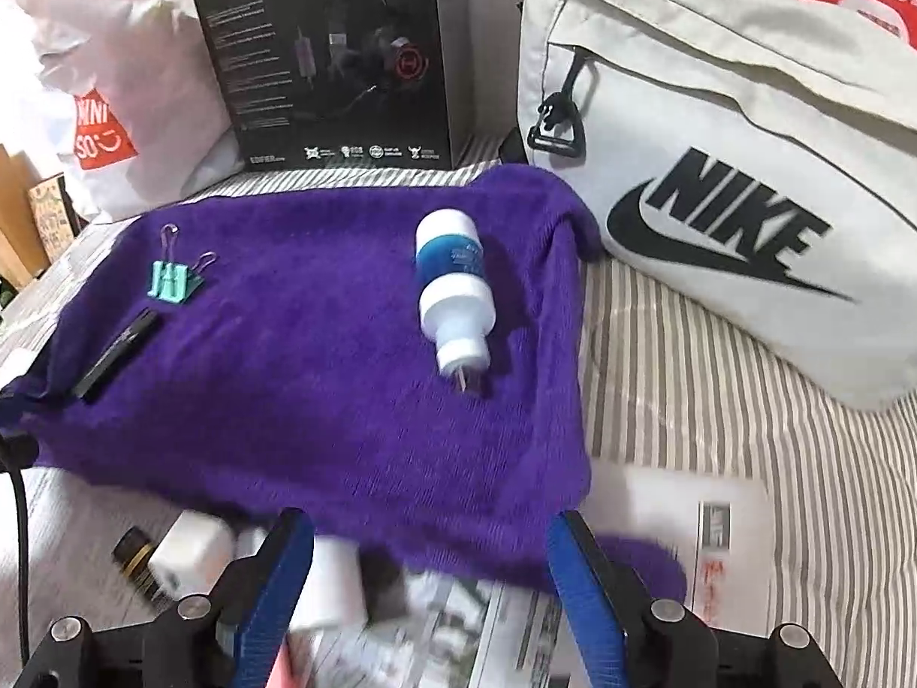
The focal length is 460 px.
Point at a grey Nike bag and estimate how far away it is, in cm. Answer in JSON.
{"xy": [761, 189], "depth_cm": 16.2}
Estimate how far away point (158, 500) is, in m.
0.202
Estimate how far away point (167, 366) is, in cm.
24.8
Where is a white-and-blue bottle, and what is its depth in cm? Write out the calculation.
Pixel: (454, 287)
Opposite edges: (419, 303), (493, 295)
Apparent size = sqrt((493 - 419)**2 + (303 - 295)**2) = 74 px
Physical size ~ 3.5 cm
Distance = focal length * physical size / apparent size = 460 * 3.5 / 74 = 21.8 cm
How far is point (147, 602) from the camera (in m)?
0.169
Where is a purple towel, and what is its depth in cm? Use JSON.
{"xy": [333, 369], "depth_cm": 23.1}
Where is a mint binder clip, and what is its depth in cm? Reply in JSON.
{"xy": [173, 279], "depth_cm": 27.8}
